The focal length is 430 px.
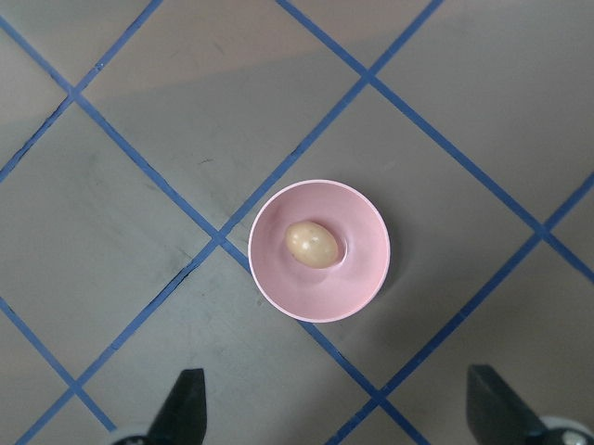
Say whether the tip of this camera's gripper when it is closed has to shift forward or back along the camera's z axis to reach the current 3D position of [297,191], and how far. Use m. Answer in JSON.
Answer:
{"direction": "forward", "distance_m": 0.251}

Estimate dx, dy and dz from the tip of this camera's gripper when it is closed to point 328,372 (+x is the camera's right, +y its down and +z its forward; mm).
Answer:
(16, 95, 277)

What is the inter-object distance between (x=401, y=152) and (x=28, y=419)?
495 millimetres

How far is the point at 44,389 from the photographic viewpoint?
46.8cm

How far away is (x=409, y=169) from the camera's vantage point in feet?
1.44

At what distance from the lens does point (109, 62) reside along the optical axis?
0.48m

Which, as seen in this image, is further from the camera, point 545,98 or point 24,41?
point 24,41

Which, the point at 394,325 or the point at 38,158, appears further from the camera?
the point at 38,158

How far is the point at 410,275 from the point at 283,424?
200 mm

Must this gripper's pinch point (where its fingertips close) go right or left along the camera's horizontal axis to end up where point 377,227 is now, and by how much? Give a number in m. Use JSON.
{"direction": "right", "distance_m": 0.059}

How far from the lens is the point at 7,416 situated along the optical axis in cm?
47.0

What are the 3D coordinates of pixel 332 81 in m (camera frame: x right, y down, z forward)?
(0.033, -0.148, 0.450)

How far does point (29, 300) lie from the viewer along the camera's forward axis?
0.47 metres

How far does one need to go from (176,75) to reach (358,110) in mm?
201

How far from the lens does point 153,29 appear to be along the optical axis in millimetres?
472

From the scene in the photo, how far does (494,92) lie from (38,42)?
0.50 metres

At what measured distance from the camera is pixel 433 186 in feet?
1.43

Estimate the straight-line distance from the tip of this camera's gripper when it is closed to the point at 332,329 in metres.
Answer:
0.28

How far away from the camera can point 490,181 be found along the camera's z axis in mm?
429

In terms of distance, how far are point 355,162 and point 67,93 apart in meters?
0.33

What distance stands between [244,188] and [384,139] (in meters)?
0.15

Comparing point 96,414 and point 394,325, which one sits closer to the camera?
point 394,325

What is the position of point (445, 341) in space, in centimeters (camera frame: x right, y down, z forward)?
(14.4, 11.9, 42.7)

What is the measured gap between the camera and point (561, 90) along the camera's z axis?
42.6 cm

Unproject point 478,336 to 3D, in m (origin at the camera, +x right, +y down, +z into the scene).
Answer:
(0.175, 0.114, 0.424)
